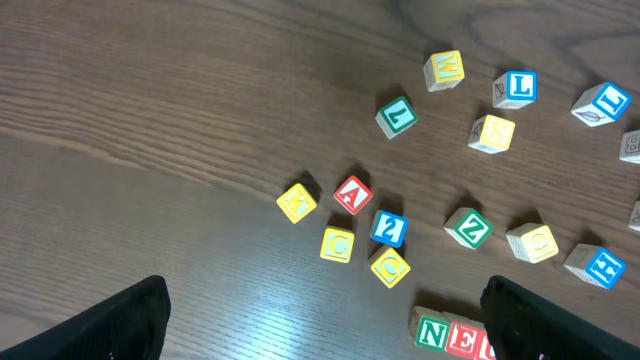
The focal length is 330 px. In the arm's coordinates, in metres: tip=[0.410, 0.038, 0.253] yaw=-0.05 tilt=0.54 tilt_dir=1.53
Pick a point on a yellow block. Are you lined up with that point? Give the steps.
Yellow block: pixel (338, 240)
Where the gripper would land: (322, 231)
Offset right in the image ≈ 0.016 m
Offset up in the image ≈ -0.006 m
Image right, in the arm's axes = (cos(yaw), sin(yaw)) = (cos(-0.05), sin(-0.05)) = (0.999, -0.050)
Image up, in the arm's axes = (-sin(yaw), cos(yaw)) = (0.050, 0.999)
Move = offset right * image right + offset up * image up = 0.016 * (0.999, -0.050) + (-0.006) * (0.050, 0.999) = (0.016, -0.007) m
Target = tip + move = (0.410, 0.038) + (0.016, -0.007) = (0.426, 0.031) m
Length of the move = sqrt(0.016^2 + (-0.007)^2) = 0.017 m
Lined up (within 0.02 m)? 0.017 < 0.02, so yes
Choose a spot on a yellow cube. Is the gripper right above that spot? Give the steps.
Yellow cube: pixel (296, 203)
Where the gripper would land: (322, 231)
Offset right in the image ≈ -0.026 m
Offset up in the image ≈ 0.030 m
Image right, in the arm's axes = (cos(yaw), sin(yaw)) = (cos(-0.05), sin(-0.05)) = (0.999, -0.050)
Image up, in the arm's axes = (-sin(yaw), cos(yaw)) = (0.050, 0.999)
Move = offset right * image right + offset up * image up = -0.026 * (0.999, -0.050) + 0.030 * (0.050, 0.999) = (-0.024, 0.031) m
Target = tip + move = (0.410, 0.038) + (-0.024, 0.031) = (0.386, 0.069) m
Length of the move = sqrt((-0.024)^2 + 0.031^2) = 0.039 m
Lined up (within 0.02 m)? 0.039 >= 0.02, so no
